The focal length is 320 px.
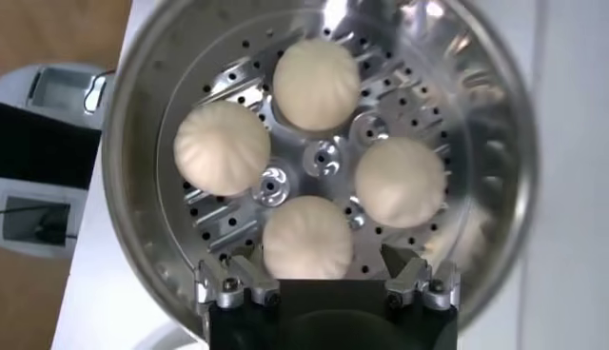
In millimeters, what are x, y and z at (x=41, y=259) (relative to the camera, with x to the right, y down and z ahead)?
(-923, 278, 1083)

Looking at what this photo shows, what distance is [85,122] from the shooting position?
2.969 ft

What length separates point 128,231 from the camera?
194 mm

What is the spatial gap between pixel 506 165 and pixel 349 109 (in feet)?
0.41

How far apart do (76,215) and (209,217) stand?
83.1 centimetres

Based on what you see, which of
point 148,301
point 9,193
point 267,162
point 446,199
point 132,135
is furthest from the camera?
point 9,193

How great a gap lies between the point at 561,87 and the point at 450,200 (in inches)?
13.53

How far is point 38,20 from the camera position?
1144 millimetres

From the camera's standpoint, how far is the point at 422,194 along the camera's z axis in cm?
24.1

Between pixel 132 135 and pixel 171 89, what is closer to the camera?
pixel 132 135

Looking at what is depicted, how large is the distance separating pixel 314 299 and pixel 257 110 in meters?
0.18

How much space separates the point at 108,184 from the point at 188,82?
118 mm

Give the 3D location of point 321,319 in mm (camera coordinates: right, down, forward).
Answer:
(6, 61, 136)

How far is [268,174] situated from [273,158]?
0.58 inches

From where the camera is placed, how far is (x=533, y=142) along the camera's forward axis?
221 millimetres

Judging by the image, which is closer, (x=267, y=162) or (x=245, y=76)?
(x=267, y=162)

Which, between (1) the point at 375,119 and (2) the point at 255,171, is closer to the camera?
(2) the point at 255,171

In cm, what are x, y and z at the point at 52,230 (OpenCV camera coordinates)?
(-71.4, 14.5, 87.4)

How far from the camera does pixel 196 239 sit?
10.35 inches

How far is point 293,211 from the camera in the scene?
0.786ft

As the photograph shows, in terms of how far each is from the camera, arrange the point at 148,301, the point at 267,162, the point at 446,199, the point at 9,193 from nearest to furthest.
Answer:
the point at 267,162 → the point at 446,199 → the point at 148,301 → the point at 9,193

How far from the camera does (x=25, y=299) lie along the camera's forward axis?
41.96 inches

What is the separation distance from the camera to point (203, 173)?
0.23 meters
